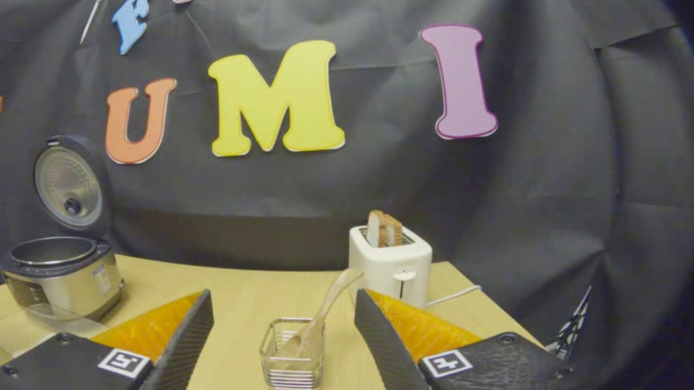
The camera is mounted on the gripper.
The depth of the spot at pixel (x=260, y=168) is 69.9 cm.
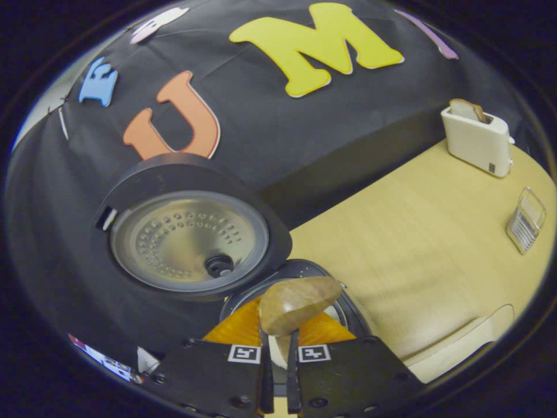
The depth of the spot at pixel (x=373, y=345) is 5.7 cm.
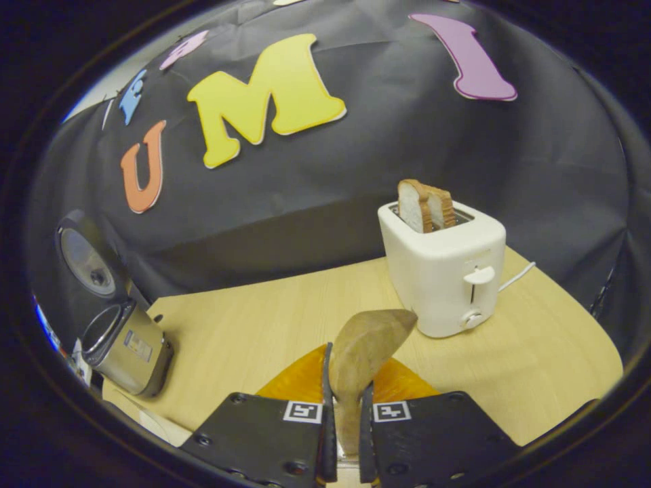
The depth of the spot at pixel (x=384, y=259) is 49.9 cm.
